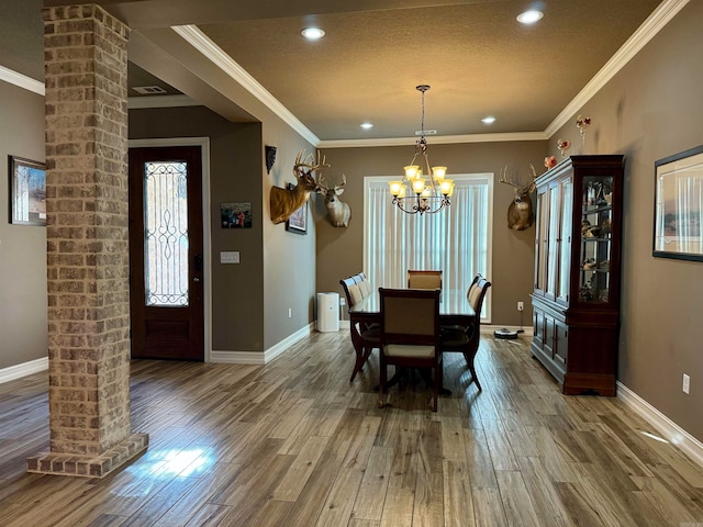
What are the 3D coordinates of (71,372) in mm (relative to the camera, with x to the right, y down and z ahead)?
(-1579, 617, 2512)

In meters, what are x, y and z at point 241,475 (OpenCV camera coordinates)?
(-0.61, 1.17, 2.46)

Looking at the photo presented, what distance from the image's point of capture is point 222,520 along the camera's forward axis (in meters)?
2.05

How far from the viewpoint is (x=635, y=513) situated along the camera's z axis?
211cm

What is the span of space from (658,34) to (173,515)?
14.1 feet

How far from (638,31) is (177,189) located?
4506 millimetres

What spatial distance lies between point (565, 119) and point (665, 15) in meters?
2.46

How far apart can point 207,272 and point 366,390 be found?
2.23 meters

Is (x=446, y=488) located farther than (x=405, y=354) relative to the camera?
No

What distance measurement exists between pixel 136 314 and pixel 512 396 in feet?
13.3

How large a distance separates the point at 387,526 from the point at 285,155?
449 centimetres

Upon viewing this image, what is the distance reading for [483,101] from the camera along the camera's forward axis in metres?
4.98

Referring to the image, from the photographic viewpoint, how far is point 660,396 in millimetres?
3092

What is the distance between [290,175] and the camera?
226 inches

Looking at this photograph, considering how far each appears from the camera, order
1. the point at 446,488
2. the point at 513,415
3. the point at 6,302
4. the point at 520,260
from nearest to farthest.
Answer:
the point at 446,488, the point at 513,415, the point at 6,302, the point at 520,260

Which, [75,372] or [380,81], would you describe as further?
[380,81]

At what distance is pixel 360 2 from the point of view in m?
2.49

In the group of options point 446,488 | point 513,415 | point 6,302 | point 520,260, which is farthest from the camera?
point 520,260

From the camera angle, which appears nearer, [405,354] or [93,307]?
[93,307]

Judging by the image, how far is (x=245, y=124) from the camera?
189 inches

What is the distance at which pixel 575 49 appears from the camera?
366 centimetres

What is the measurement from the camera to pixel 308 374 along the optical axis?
4445 millimetres

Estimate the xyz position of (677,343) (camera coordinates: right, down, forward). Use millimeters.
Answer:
(2131, 521, 2910)
